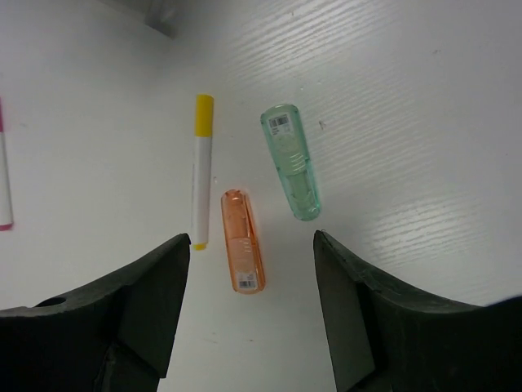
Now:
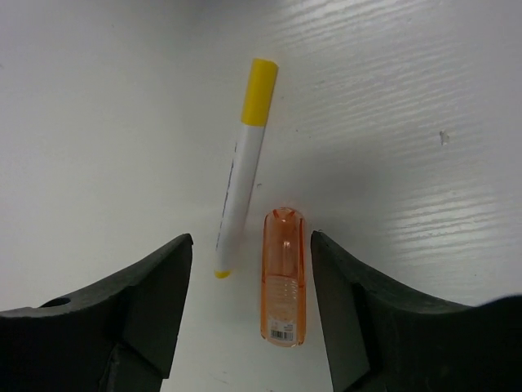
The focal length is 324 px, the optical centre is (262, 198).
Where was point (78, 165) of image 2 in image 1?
[85, 185]
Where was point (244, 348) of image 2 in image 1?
[223, 304]
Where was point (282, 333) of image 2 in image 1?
[247, 282]
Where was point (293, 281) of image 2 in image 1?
[246, 240]
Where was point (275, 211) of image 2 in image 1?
[227, 192]
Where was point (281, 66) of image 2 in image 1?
[215, 97]
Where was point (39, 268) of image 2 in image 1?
[59, 272]
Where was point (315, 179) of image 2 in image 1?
[249, 166]
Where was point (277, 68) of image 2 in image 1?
[213, 99]
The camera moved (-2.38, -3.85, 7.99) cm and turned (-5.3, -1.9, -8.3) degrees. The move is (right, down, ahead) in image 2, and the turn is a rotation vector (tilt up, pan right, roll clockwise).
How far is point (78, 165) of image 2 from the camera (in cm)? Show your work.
Same point in image 1: (85, 185)
Lens distortion: small
Without the rotation = (85, 185) rotated by (5.3, 1.9, 8.3) degrees = (103, 131)
Shift in y = 131 - 165 = -34 px
Pixels from centre = 131 - 198 = -67 px
Depth = (focal length * move down - pixels from centre * move ahead) / shift = (324 * (-3.85) - (-67) * 7.99) / (-34) = (-1247.4 - (-535.33)) / (-34) = -712.07 / (-34) = 20.9 cm
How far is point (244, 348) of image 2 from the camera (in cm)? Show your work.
Same point in image 1: (223, 304)
Lens distortion: small
Without the rotation = (223, 304) rotated by (5.3, 1.9, 8.3) degrees = (222, 266)
Shift in y = 266 - 348 = -82 px
Pixels from centre = 266 - 198 = 68 px
Depth = (focal length * move down - pixels from centre * move ahead) / shift = (324 * (-3.85) - 68 * 7.99) / (-82) = (-1247.4 - 543.32) / (-82) = -1790.72 / (-82) = 21.8 cm
